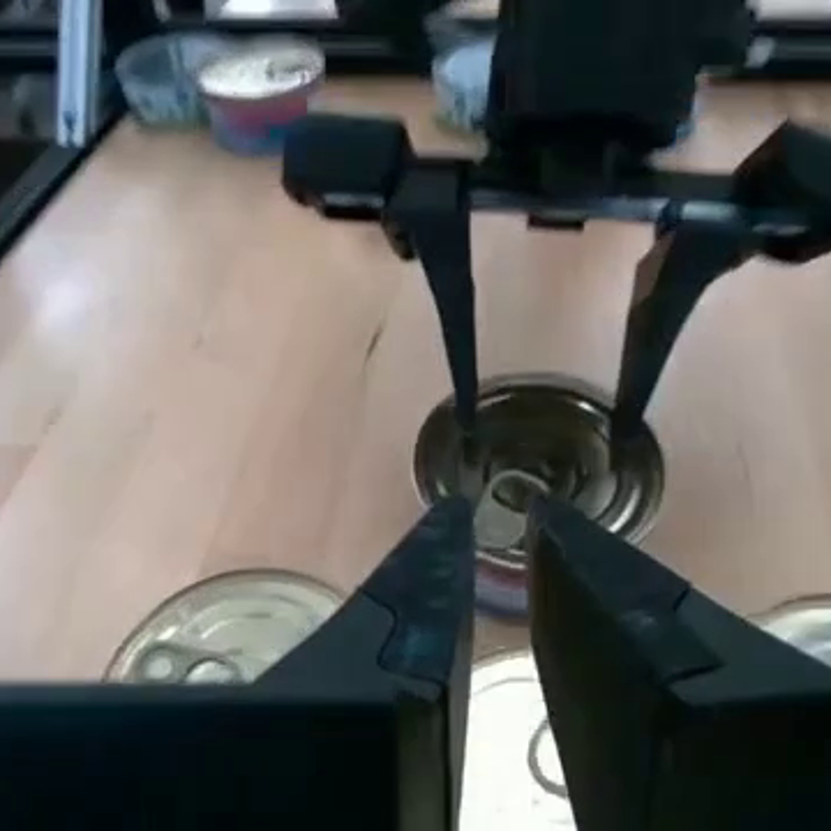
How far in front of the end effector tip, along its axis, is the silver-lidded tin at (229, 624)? That'd be 0.134 m.
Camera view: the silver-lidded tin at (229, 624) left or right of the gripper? The silver-lidded tin at (229, 624)? left.
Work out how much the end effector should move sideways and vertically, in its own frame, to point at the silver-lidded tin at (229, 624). Move 0.078 m to the left and 0.111 m down.
